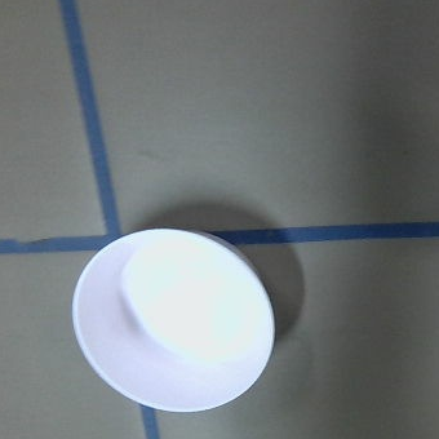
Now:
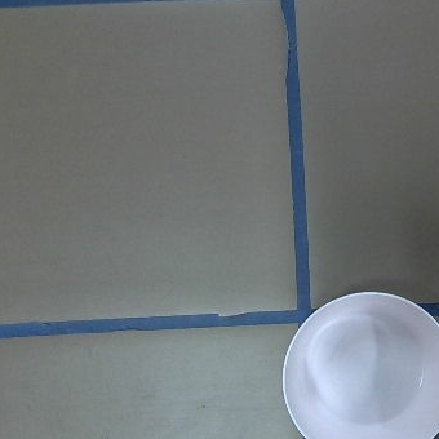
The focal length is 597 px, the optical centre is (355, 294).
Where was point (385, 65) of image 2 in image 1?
out of view
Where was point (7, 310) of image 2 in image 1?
out of view
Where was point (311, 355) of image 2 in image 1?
[128, 286]
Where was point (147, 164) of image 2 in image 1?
out of view
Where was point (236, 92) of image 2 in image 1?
out of view
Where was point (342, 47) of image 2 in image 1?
out of view
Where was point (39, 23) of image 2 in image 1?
out of view
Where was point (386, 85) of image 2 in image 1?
out of view
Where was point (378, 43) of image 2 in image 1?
out of view
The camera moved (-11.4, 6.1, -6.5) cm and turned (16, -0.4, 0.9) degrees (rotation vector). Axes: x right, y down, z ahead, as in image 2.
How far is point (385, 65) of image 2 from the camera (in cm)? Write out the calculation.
Same point in image 1: out of view, so can't triangulate
Depth ≈ 44.0 cm
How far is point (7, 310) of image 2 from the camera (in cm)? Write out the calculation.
Same point in image 1: out of view, so can't triangulate
Depth ≈ 44.0 cm
